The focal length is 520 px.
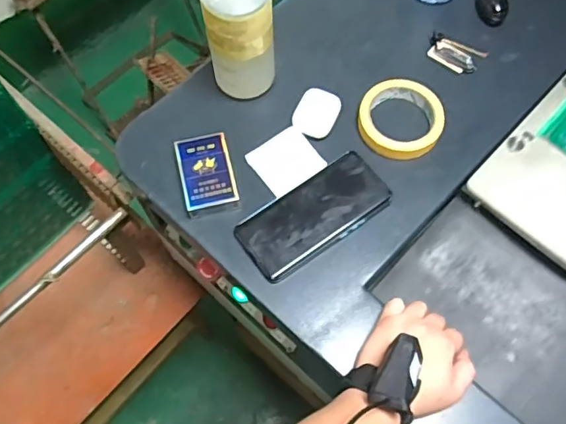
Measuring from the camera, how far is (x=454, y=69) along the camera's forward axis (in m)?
0.67

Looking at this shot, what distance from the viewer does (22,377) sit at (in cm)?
83.9

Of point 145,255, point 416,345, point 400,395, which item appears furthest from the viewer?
point 145,255

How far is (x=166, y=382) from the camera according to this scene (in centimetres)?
134.0

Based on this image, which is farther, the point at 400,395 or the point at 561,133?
the point at 561,133

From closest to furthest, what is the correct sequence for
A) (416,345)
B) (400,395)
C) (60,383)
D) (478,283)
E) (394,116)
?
1. (400,395)
2. (416,345)
3. (478,283)
4. (394,116)
5. (60,383)

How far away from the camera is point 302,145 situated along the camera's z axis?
61.4 centimetres

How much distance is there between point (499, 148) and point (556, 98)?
0.11 metres

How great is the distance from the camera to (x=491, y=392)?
1.724ft

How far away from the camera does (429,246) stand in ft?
1.93

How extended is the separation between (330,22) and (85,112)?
1.26m

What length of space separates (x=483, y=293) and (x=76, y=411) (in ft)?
2.08

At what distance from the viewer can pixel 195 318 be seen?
134.5cm

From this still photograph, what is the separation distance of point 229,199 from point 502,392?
0.35m

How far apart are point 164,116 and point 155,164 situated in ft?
0.21

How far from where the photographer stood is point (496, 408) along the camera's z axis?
48.6 centimetres

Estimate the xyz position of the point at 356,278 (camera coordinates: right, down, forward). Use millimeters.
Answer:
(80, 72, 555)

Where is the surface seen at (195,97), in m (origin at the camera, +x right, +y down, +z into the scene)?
(-0.105, -0.137, 0.647)

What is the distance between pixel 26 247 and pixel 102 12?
45.51 inches

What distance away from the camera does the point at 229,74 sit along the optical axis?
610 mm

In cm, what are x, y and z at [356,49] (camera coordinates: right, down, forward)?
(9.6, -20.6, 67.9)

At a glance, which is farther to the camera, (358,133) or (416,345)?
(358,133)
